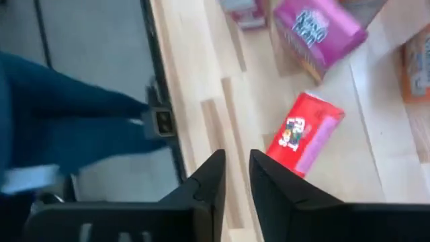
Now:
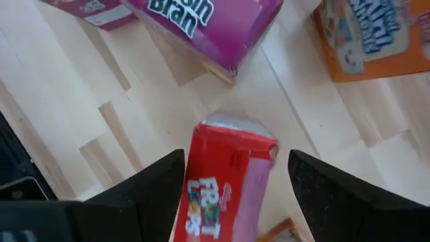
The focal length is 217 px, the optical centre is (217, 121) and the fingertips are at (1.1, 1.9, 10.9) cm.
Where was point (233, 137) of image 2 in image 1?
[320, 102]
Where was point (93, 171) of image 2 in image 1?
[204, 119]
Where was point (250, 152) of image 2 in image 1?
[327, 112]
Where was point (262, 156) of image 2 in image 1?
[333, 116]
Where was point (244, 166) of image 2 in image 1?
[322, 118]
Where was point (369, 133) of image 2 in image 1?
[426, 151]
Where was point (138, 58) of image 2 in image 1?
[257, 53]
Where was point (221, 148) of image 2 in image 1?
[312, 106]
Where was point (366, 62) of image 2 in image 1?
[427, 87]
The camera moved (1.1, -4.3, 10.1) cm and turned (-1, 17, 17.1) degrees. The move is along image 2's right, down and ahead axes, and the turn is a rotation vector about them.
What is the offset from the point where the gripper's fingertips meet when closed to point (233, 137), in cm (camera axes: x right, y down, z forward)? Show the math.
In image 1: (320, 102)
Lens distortion: small
Without the rotation = (320, 102) rotated by (1, -17, -17.1) degrees = (240, 82)
Parallax in y = 82 − 137 = -55 px
Pixels from centre = 82 − 121 = -39 px
Depth = (focal length × move down − pixels from centre × move ahead) / parallax = (217 × (-4.3) − (-39) × 10.1) / (-55) = (-933.1 − (-393.9)) / (-55) = -539.2 / (-55) = 9.8 cm
Right of the camera = (x − centre x) × depth / focal length = (233 − 217) × 9.8 / 217 = 0.7 cm
Down from the camera = (y − centre y) × depth / focal length = (137 − 121) × 9.8 / 217 = 0.7 cm
Offset = (right, down, depth) − fingertips = (0.7, 0.7, 9.8) − (1.1, 1.9, 10.9) = (-0.4, -1.2, -1.1) cm
Between the fingers? maybe
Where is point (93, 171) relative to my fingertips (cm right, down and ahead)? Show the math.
In image 1: (204, 119)
Lens distortion: small
Without the rotation = (204, 119) rotated by (1, -17, -17.1) degrees = (137, 129)
Parallax in x = 137 − 93 = 44 px
Pixels from centre = 137 − 217 = -80 px
Depth = (focal length × move right − pixels from centre × move ahead) / parallax = (217 × 1.1 − (-80) × 10.1) / 44 = (238.7 − (-808)) / 44 = 1046.7 / 44 = 23.8 cm
Right of the camera = (x − centre x) × depth / focal length = (93 − 217) × 23.8 / 217 = -13.6 cm
Down from the camera = (y − centre y) × depth / focal length = (171 − 121) × 23.8 / 217 = 5.5 cm
Offset = (right, down, depth) − fingertips = (-13.6, 5.5, 23.8) − (1.1, 1.9, 10.9) = (-14.7, 3.6, 12.9) cm
Between the fingers? no
